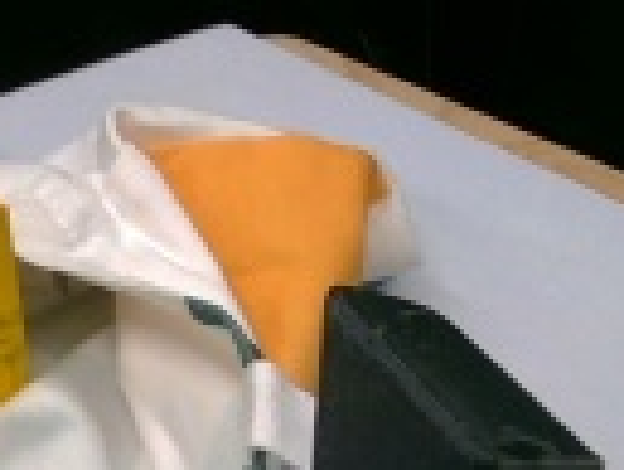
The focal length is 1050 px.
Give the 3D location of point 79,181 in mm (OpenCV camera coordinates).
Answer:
(-75, -18, 336)

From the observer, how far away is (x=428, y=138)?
1.782ft

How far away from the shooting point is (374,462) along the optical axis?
92 mm

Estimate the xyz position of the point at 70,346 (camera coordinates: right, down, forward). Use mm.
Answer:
(-74, 34, 317)

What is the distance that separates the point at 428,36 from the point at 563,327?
126.5cm

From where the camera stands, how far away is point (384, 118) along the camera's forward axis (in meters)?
0.562

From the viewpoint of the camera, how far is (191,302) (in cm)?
28.6

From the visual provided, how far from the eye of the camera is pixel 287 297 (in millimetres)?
328

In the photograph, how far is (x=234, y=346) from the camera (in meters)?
0.271

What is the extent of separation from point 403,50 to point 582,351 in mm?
1286

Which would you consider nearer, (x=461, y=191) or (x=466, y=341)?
(x=466, y=341)

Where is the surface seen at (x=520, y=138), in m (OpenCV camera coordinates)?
(0.100, -0.048, 0.579)

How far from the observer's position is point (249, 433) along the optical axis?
233 millimetres

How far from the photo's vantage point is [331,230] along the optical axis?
34.6cm

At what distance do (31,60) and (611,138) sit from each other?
89.3 cm

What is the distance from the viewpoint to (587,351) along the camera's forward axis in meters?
0.412

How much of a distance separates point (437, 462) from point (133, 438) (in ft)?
0.711

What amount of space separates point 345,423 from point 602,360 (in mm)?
324

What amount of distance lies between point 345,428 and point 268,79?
51.0cm
